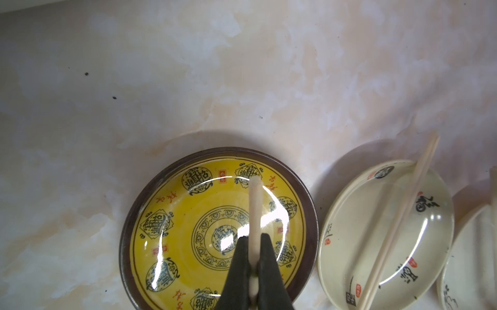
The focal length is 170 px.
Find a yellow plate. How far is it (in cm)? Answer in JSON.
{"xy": [187, 221], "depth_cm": 13.8}
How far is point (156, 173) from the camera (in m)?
0.13
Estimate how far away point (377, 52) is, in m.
0.16
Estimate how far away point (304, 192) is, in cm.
14.0
